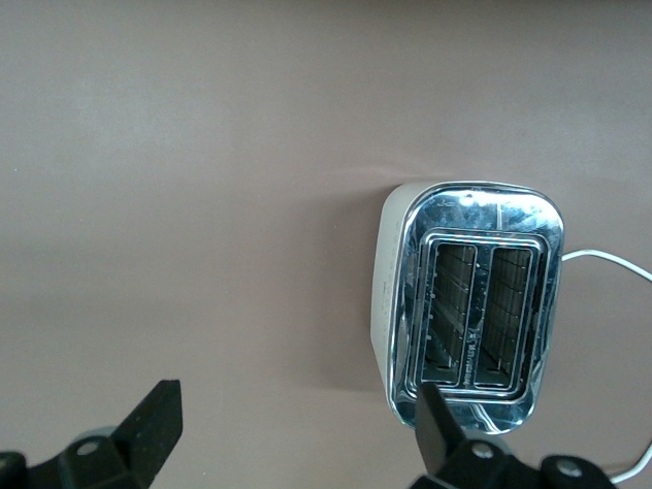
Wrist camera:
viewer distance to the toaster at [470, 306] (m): 0.37
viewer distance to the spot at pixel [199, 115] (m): 0.52
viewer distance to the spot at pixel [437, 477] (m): 0.09
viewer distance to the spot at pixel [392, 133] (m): 0.52
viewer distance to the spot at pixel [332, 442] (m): 0.59
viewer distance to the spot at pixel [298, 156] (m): 0.52
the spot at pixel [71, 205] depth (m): 0.53
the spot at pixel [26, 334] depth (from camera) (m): 0.56
